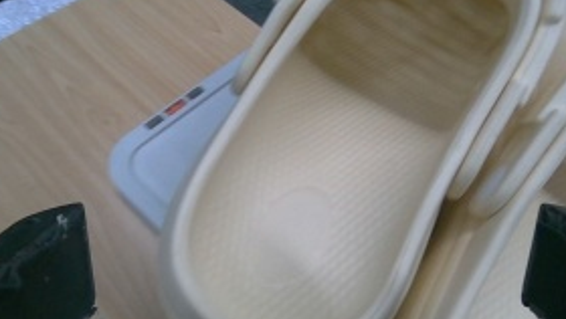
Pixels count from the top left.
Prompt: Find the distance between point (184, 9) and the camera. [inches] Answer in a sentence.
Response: I'd estimate 20.0 in.

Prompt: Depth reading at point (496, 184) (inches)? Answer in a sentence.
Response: Its depth is about 5.6 in.

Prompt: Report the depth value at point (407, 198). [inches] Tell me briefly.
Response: Depth: 6.2 in.

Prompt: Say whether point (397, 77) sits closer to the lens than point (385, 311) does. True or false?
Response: false

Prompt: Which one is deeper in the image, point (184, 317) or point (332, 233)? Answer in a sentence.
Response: That would be point (332, 233).

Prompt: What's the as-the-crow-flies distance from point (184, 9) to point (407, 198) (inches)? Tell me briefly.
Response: About 16.7 in.

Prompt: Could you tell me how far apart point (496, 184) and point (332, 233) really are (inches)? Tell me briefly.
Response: About 2.2 in.

